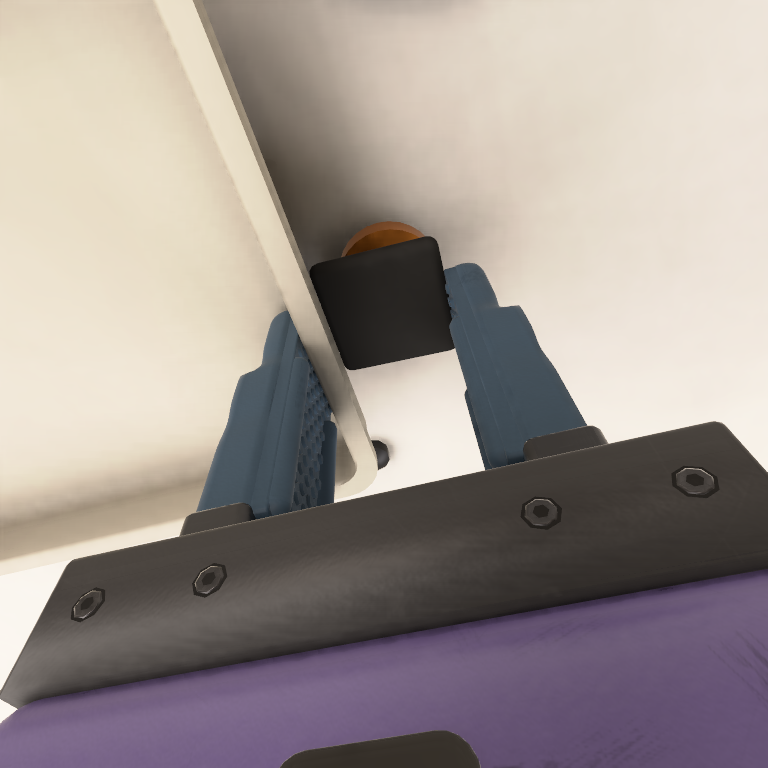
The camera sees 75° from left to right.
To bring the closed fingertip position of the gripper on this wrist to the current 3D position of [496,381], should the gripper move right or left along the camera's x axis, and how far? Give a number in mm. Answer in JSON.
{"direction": "right", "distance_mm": 22}

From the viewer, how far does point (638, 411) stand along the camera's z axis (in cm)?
23.2

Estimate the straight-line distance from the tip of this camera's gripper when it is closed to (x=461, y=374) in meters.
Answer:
0.070

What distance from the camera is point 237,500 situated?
0.291 feet

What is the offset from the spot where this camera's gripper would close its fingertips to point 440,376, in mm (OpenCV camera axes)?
(24, 14, 61)

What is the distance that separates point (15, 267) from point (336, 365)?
0.092m

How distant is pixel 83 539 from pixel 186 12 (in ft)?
0.536

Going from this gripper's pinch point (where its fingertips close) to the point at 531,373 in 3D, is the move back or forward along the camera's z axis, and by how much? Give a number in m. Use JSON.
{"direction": "back", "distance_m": 0.058}

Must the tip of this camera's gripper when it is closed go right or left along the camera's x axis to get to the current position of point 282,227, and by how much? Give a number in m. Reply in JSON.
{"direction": "left", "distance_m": 0.023}

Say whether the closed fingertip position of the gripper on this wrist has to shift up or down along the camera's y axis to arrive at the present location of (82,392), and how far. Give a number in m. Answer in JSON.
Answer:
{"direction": "down", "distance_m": 0.020}

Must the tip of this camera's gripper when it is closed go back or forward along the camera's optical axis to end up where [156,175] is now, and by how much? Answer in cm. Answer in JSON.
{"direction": "back", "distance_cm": 2.8}

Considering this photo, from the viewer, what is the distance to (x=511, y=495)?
0.207 ft

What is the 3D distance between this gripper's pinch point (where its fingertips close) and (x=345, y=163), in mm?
56

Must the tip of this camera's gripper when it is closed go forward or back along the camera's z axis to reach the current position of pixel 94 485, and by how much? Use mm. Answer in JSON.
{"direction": "forward", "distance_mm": 35}

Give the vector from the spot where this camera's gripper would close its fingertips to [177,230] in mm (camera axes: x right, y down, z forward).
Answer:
(-55, -24, -20)

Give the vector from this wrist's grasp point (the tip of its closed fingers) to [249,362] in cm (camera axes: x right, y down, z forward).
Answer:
(-4.3, 1.0, 0.6)

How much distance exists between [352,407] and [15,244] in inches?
3.93

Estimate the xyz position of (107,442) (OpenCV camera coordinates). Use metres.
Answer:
(-0.097, 0.021, 0.175)

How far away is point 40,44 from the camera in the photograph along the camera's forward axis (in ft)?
0.354

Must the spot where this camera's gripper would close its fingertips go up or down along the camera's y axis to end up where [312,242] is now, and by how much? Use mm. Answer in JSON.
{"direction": "up", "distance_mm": 33}
